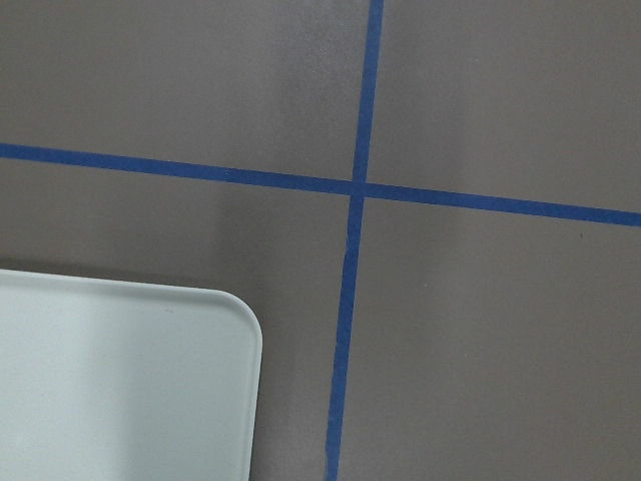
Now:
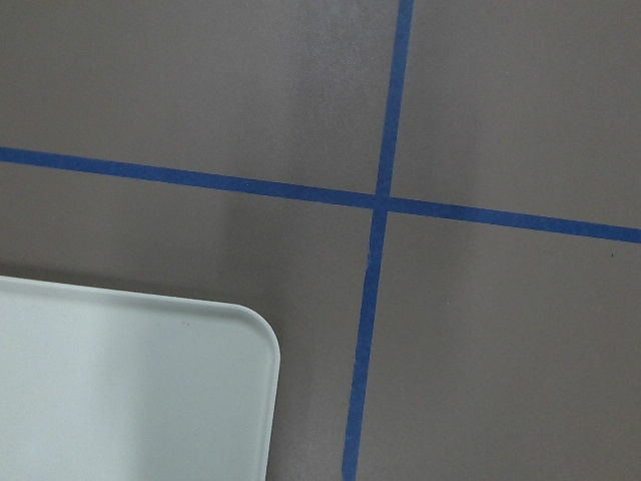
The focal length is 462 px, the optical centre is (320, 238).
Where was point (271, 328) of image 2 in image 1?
[253, 312]
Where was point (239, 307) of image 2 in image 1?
[221, 292]
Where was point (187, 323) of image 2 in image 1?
[170, 310]
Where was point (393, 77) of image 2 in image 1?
[366, 67]
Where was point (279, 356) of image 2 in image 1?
[262, 340]
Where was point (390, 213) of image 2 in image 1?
[366, 199]
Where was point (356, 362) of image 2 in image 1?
[337, 344]
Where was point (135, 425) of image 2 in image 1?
[121, 412]
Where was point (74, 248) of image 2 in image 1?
[56, 239]
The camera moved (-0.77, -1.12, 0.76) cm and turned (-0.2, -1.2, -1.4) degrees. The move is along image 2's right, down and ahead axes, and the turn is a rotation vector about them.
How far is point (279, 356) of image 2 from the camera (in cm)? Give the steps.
In image 1: (262, 340)
Lens distortion: small
Without the rotation = (262, 340) rotated by (0.2, 1.2, 1.4) degrees = (269, 337)
Disparity in y = 337 - 356 = -19 px
Pixels from centre = 337 - 238 = 99 px
Depth = (focal length · move down - pixels from centre · move ahead) / disparity = (462 · (-1.12) - 99 · 0.76) / (-19) = (-517.44 - 75.24) / (-19) = -592.68 / (-19) = 31.2 cm
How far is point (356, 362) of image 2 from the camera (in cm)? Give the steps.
In image 1: (337, 344)
Lens distortion: small
Without the rotation = (337, 344) rotated by (0.2, 1.2, 1.4) degrees = (344, 343)
Disparity in y = 343 - 362 = -19 px
Pixels from centre = 343 - 238 = 105 px
Depth = (focal length · move down - pixels from centre · move ahead) / disparity = (462 · (-1.12) - 105 · 0.76) / (-19) = (-517.44 - 79.8) / (-19) = -597.24 / (-19) = 31.4 cm
